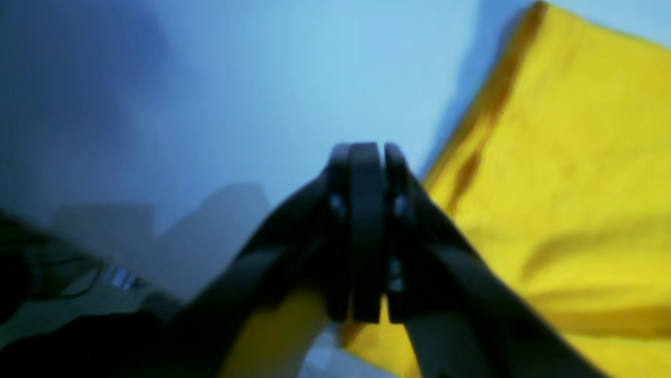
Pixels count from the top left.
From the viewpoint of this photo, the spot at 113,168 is 248 mm away.
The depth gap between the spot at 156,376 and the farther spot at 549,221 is 167 mm.
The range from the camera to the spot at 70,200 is 251 mm.
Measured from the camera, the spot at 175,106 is 244 mm away.
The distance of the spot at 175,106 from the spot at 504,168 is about 188 mm.
